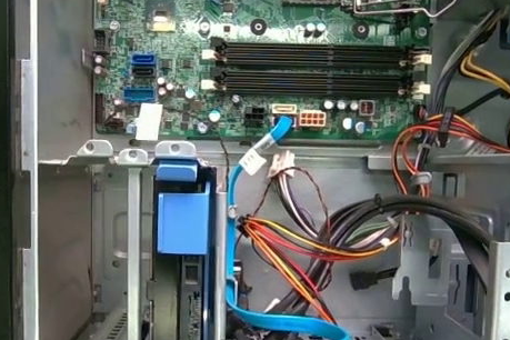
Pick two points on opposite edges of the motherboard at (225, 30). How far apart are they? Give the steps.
Real size ≈ 24.2 cm
Endpoints: (95, 30), (429, 30)
Apparent size = 429 - 95 = 334 px
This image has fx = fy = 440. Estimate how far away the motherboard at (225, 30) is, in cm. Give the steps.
Distance = focal length · real size / apparent size = 440 · 24.2 / 334 = 31.9 cm
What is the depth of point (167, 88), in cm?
31.9
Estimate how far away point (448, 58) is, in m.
0.328
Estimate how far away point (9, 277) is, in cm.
17.4
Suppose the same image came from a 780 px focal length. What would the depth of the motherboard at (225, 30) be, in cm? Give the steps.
Distance = focal length · real size / apparent size = 780 · 24.2 / 334 = 56.5 cm
